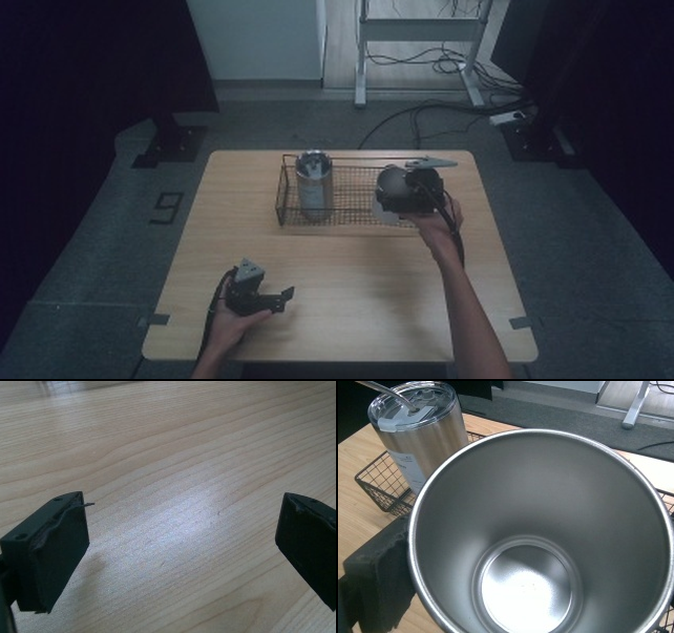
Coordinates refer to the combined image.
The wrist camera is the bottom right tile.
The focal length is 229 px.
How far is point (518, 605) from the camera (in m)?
0.100
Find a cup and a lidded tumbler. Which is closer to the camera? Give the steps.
Cup: pixel (538, 539), depth ≈ 11.6 cm
Lidded tumbler: pixel (421, 428), depth ≈ 20.7 cm
Depths: 11.6 < 20.7
Answer: cup
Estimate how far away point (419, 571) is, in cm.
6.2
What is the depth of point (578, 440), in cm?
8.3
